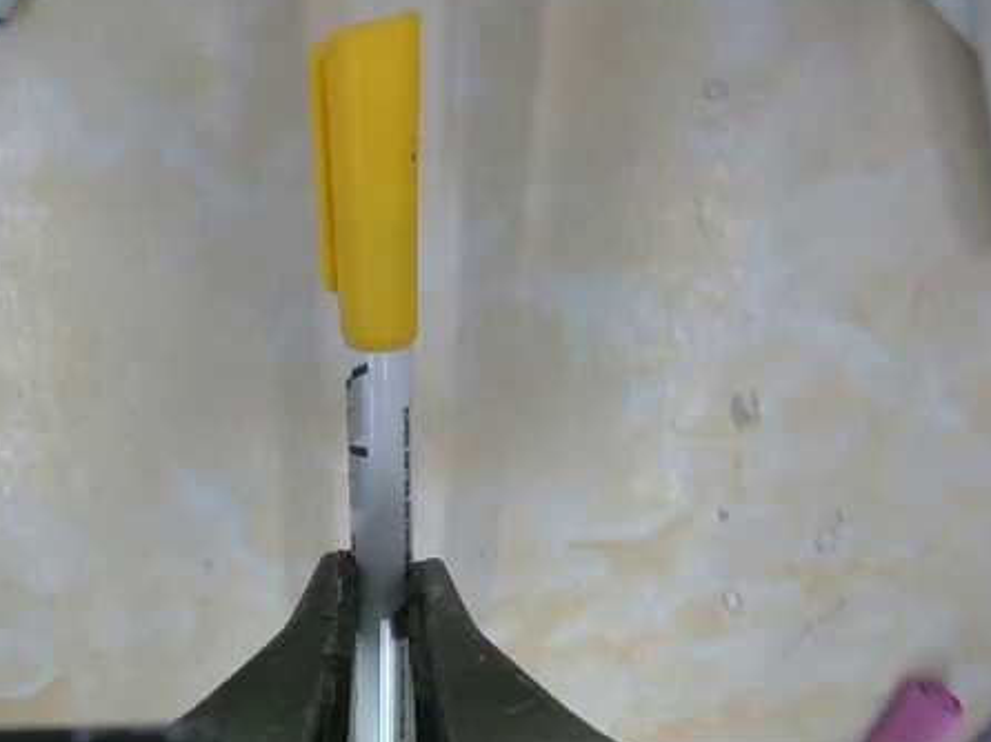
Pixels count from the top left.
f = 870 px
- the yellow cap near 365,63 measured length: 1.6 in
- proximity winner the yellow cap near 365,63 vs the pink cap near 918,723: The yellow cap
